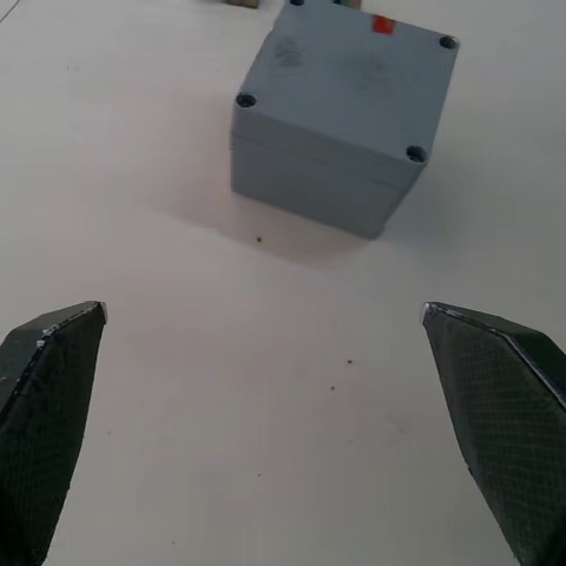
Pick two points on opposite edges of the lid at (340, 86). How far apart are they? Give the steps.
Actual size ≈ 7.6 cm
Edges: (255, 61), (439, 116)
Size in pixels = √((439 − 255)² + (116 − 61)²) = 192 px
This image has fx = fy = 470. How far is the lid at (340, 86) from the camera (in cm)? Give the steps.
Distance = focal length × actual size / size in pixels = 470 × 7.6 / 192 = 18.6 cm
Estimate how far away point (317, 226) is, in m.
0.222
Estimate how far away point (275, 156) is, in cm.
19.4
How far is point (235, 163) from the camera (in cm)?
20.8
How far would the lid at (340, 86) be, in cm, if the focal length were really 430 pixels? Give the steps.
Distance = focal length × actual size / size in pixels = 430 × 7.6 / 192 = 17.0 cm
